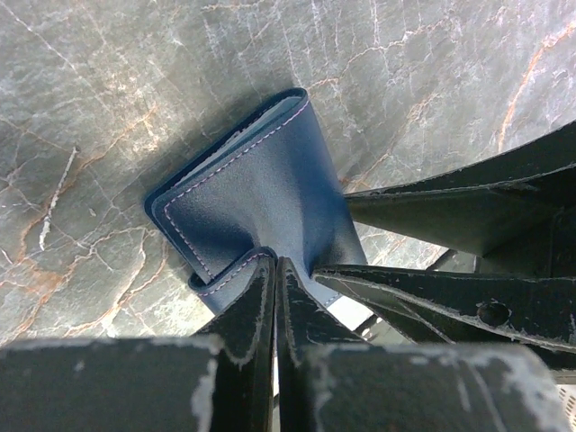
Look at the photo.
### How far from the camera would you say pixel (184, 166) is? No need to be exact.
The depth is 14cm.

### Which one is farther, camera-wise: pixel (192, 216) or pixel (493, 96)?
I think pixel (493, 96).

### i need the depth for pixel (428, 180)
No need to be exact.
I'd estimate 16cm.

### I want to know how far pixel (423, 253) is from the camera. No need to be exact.
27cm from the camera.

### So how far away from us is pixel (229, 193) in this picture? No need to be exact.
Around 14cm.

### Say the depth of pixel (448, 274). No need to be exact.
Approximately 14cm.

